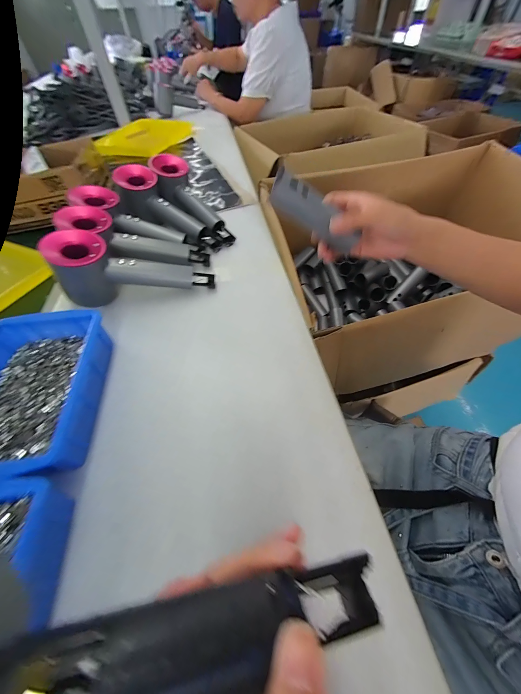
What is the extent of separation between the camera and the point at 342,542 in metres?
0.241

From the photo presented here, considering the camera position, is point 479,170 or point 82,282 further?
point 479,170

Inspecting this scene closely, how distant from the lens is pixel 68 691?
8.0 cm

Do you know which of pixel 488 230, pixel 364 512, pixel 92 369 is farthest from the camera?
pixel 488 230

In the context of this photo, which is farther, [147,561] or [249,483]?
[249,483]

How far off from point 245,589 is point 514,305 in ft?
1.413

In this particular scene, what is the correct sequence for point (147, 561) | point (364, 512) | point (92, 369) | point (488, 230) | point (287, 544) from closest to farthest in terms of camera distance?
point (287, 544) < point (147, 561) < point (364, 512) < point (92, 369) < point (488, 230)

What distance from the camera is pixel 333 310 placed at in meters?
0.676

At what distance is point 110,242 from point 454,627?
68.5cm

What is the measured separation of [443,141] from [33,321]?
230.6 cm

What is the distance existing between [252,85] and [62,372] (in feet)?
4.136

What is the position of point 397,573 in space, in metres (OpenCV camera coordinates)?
(0.122, 0.201, 0.223)

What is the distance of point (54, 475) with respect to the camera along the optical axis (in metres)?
0.258

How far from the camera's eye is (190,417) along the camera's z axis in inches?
12.85

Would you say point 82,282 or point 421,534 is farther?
point 82,282

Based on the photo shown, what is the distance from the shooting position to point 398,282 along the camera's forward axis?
0.669 m

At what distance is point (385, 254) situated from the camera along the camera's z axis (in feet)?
1.088

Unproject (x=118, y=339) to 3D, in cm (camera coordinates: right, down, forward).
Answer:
(-21.8, -1.1, 38.5)

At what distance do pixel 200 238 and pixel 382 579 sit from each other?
549 millimetres

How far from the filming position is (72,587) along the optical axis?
0.170m

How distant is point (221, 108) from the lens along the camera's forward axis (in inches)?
42.08

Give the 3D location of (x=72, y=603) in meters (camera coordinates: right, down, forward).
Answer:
(-0.119, 0.163, 0.160)

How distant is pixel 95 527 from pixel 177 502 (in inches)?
2.72
